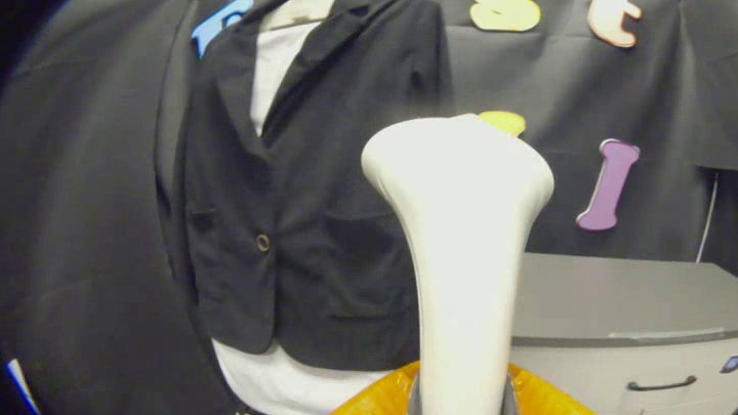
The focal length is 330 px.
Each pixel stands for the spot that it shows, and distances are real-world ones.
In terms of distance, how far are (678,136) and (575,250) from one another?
498 mm

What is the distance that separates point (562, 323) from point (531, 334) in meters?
0.053

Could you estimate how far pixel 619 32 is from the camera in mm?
601

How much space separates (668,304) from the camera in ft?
1.033

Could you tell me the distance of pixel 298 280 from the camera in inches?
16.73

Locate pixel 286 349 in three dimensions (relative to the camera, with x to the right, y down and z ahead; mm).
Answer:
(-140, 236, 448)

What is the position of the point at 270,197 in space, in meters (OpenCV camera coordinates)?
(-0.133, -0.017, 0.426)

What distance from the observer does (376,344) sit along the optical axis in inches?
15.62

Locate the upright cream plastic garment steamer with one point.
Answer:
[458, 270]

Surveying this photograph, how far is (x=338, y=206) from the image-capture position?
40.6 centimetres

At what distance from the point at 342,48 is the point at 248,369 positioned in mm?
588

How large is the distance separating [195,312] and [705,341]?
0.786 metres

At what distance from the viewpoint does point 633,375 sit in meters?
0.236

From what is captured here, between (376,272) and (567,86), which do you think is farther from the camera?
(567,86)

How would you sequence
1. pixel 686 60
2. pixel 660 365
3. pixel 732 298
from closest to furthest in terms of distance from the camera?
1. pixel 660 365
2. pixel 732 298
3. pixel 686 60

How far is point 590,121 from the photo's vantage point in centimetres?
68.2

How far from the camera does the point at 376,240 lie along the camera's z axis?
39.5cm

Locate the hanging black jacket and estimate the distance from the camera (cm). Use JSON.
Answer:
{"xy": [295, 197], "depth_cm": 41.7}
